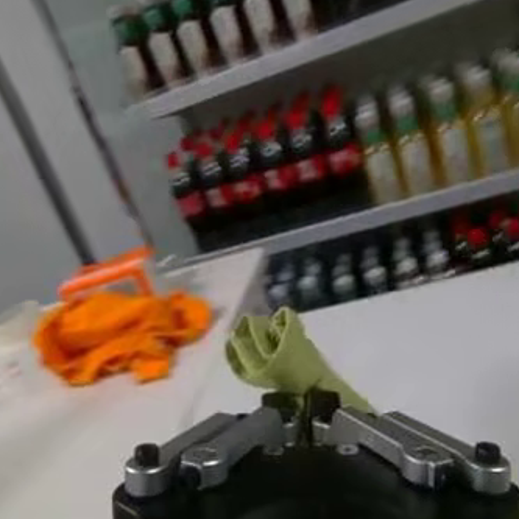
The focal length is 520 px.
Operator: Can u tell how long the fabric @ (109, 332) is
Tell me briefly.
Robot: Probably 227 millimeters.
